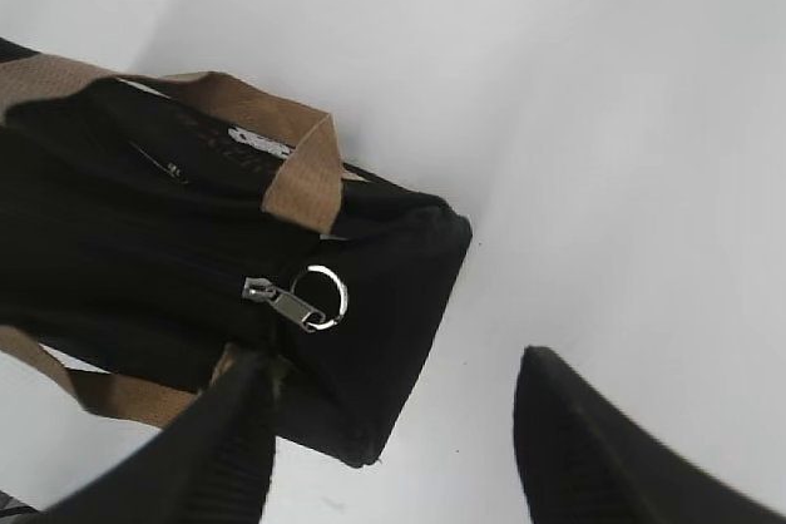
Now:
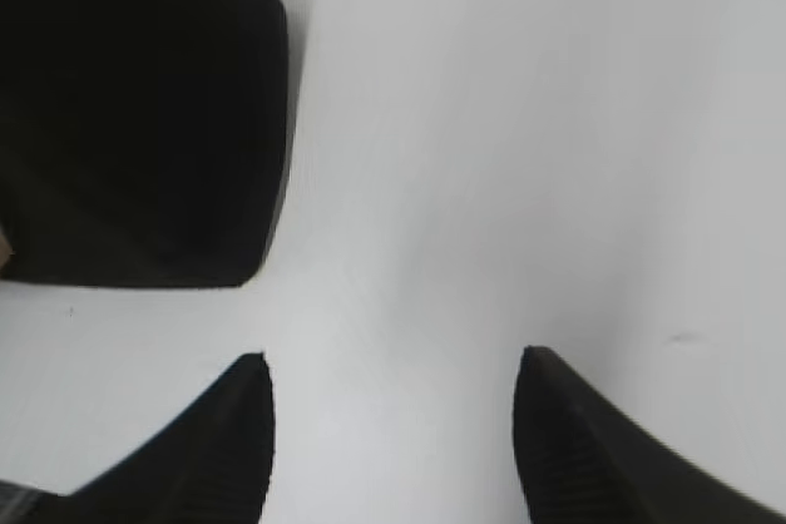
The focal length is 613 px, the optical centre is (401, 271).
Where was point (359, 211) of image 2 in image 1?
[473, 409]
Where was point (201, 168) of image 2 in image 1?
[388, 397]
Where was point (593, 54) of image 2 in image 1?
[691, 329]
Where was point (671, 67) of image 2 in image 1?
[750, 355]
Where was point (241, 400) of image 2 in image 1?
on the gripper
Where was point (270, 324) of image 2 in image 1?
[379, 485]
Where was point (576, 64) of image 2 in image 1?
[675, 334]
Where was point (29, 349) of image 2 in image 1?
hidden
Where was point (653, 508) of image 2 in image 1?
on the gripper
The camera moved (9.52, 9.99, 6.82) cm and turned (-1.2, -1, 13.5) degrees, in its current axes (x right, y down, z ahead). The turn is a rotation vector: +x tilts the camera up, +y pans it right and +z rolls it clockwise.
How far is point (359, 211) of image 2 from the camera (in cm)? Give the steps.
Same point in image 1: (473, 409)
Lens distortion: small
Without the rotation = (473, 409) rotated by (1.2, 1, -13.5) degrees = (512, 374)
Parallax in y = 374 − 211 = 163 px
Pixels from centre = 374 − 271 = 103 px
Depth = (focal length × move down − pixels from centre × move ahead) ÷ parallax = (613 × 9.99 − 103 × 6.82) ÷ 163 = (6123.87 − 702.46) ÷ 163 = 5421.41 ÷ 163 = 33.3 cm
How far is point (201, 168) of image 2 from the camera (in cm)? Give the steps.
Same point in image 1: (388, 397)
Lens distortion: small
Without the rotation = (388, 397) rotated by (1.2, 1, -13.5) degrees = (427, 382)
Parallax in x = 427 − 201 = 226 px
Pixels from centre = 427 − 401 = 26 px
Depth = (focal length × move right − pixels from centre × move ahead) ÷ parallax = (613 × 9.52 − 26 × 6.82) ÷ 226 = (5835.76 − 177.32) ÷ 226 = 5658.44 ÷ 226 = 25.0 cm
